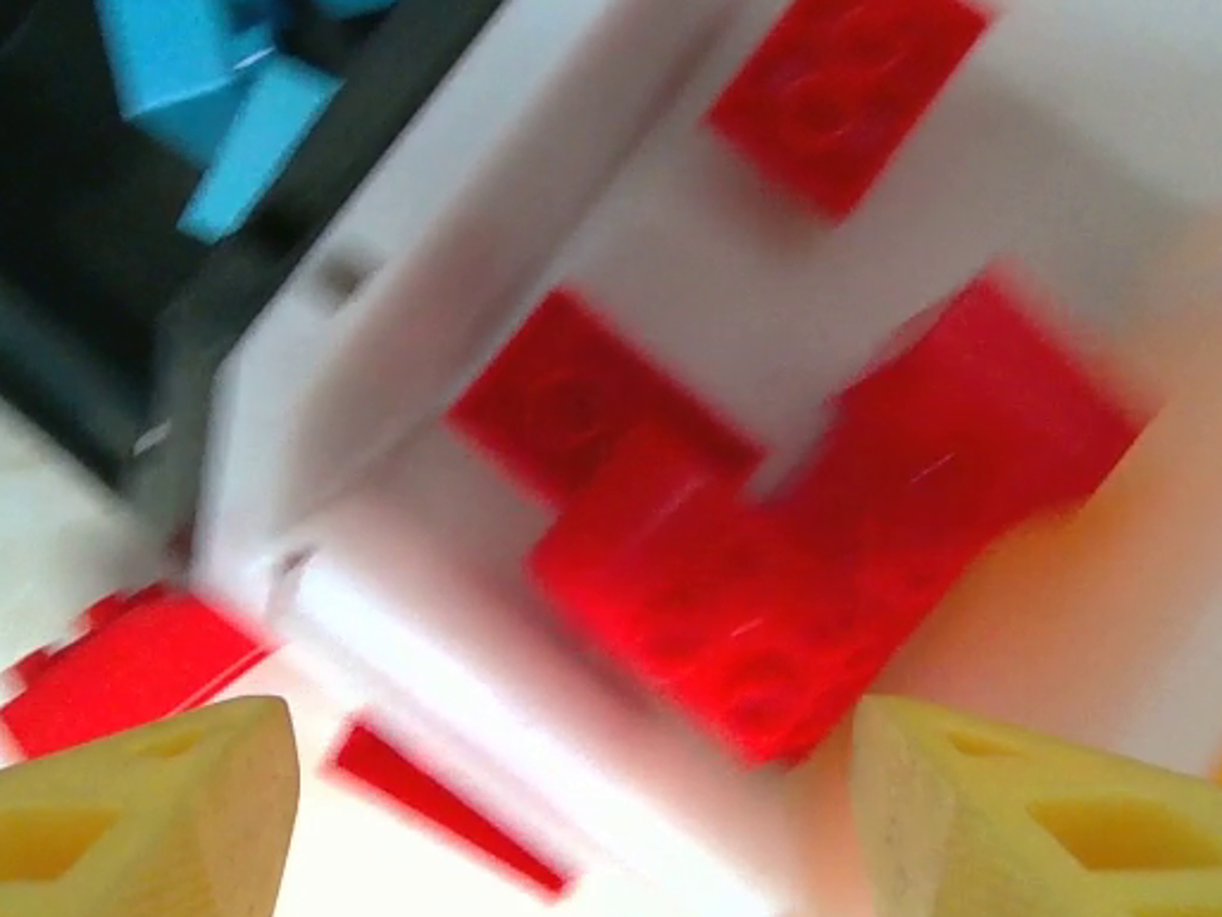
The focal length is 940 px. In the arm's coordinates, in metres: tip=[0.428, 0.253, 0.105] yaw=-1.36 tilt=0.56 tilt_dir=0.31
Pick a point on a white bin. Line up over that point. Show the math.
White bin: at (496, 165)
Spot straight below the gripper: (593, 651)
Error right in the image ≈ -0.010 m
Error up in the image ≈ 0.066 m
Image right, in the arm's axes = (cos(yaw), sin(yaw)) = (cos(-1.36), sin(-1.36)) = (0.209, -0.978)
Image up, in the arm's axes = (-sin(yaw), cos(yaw)) = (0.978, 0.209)
Move = error right × image right + error up × image up = -0.010 × (0.209, -0.978) + 0.066 × (0.978, 0.209) = (0.062, 0.024) m
New position = tip + move = (0.428, 0.253) + (0.062, 0.024) = (0.490, 0.277) m
Distance to move = √(0.062² + 0.024²) = 0.066 m
Lined up before moving (within 0.02 m)? 0.066 ≥ 0.02, so no
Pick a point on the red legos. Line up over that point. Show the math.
Red legos: at (761, 570)
Spot straight below the gripper: (593, 651)
Error right in the image ≈ 0.026 m
Error up in the image ≈ 0.013 m
Image right, in the arm's axes = (cos(yaw), sin(yaw)) = (cos(-1.36), sin(-1.36)) = (0.209, -0.978)
Image up, in the arm's axes = (-sin(yaw), cos(yaw)) = (0.978, 0.209)
Move = error right × image right + error up × image up = 0.026 × (0.209, -0.978) + 0.013 × (0.978, 0.209) = (0.018, -0.023) m
New position = tip + move = (0.428, 0.253) + (0.018, -0.023) = (0.446, 0.230) m
Distance to move = √(0.018² + (-0.023)²) = 0.029 m
Lined up before moving (within 0.02 m)? 0.029 ≥ 0.02, so no
